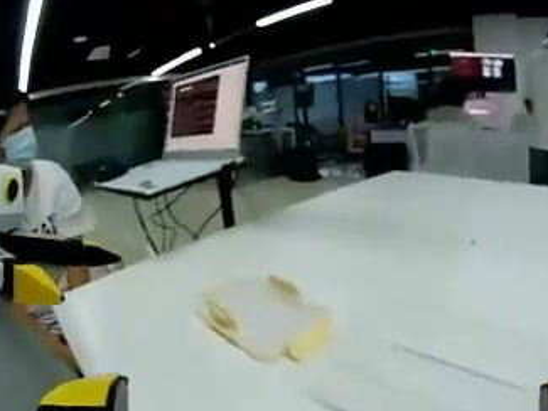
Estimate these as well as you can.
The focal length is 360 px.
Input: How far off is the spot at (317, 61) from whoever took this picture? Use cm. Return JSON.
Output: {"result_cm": 529.7}
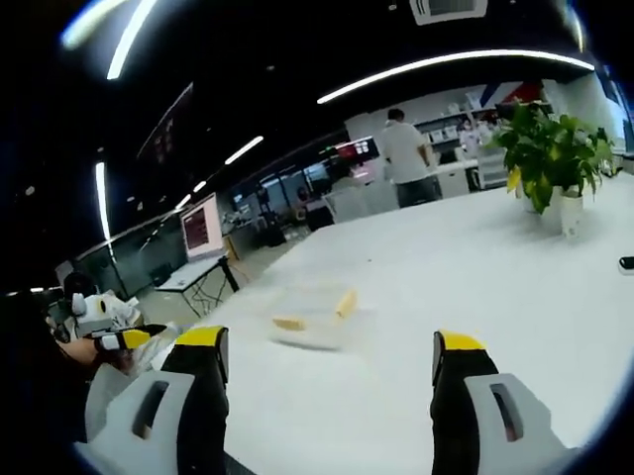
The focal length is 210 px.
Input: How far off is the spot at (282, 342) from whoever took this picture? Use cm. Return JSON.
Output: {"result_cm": 38.2}
